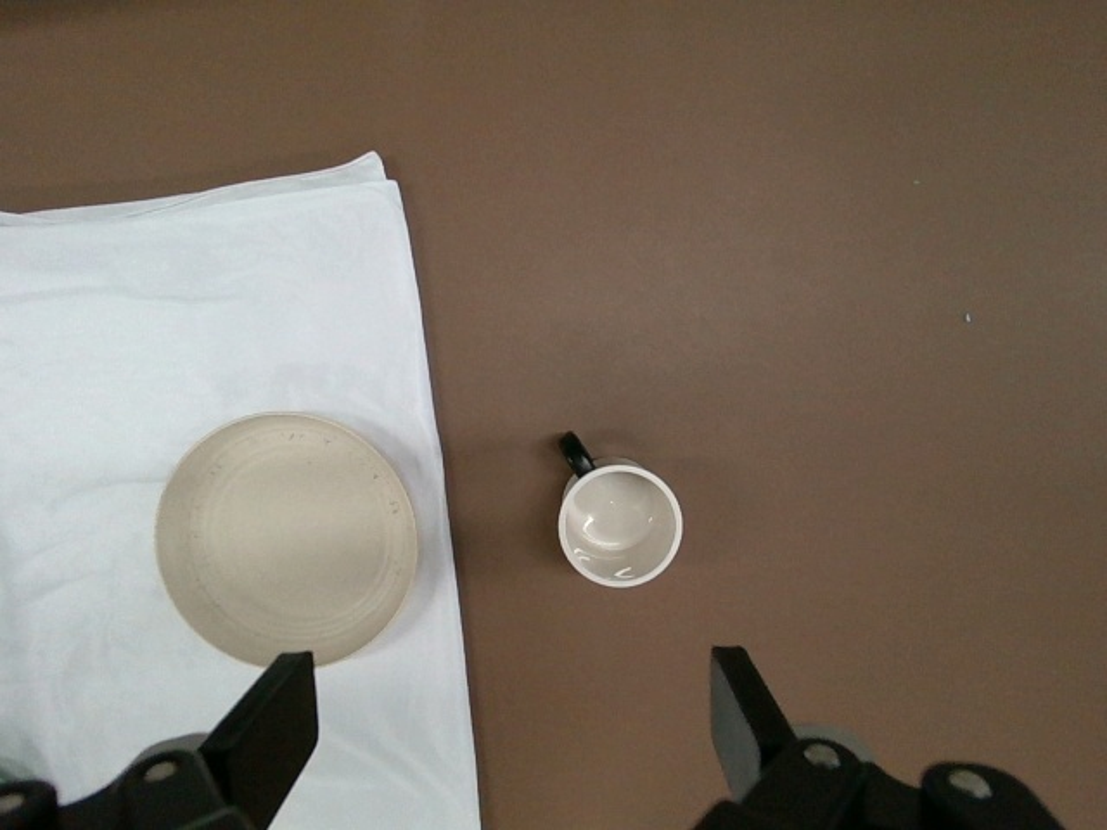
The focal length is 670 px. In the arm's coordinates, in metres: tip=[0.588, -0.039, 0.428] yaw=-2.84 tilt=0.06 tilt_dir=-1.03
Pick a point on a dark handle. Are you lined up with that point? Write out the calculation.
Dark handle: pixel (571, 445)
Where the gripper would land: (548, 457)
Offset right in the picture ≈ 0.021 m
Offset up in the picture ≈ 0.016 m
Picture right, in the arm's axes = (cos(yaw), sin(yaw)) = (cos(-2.84), sin(-2.84)) = (-0.955, -0.297)
Picture up, in the arm's axes = (-sin(yaw), cos(yaw)) = (0.297, -0.955)
Move = offset right × picture right + offset up × picture up = 0.021 × (-0.955, -0.297) + 0.016 × (0.297, -0.955) = (-0.015, -0.022) m
New position = tip + move = (0.588, -0.039) + (-0.015, -0.022) = (0.573, -0.061) m
Length of the move = √((-0.015)² + (-0.022)²) = 0.027 m
Lined up (within 0.02 m)? 0.027 ≥ 0.02, so no
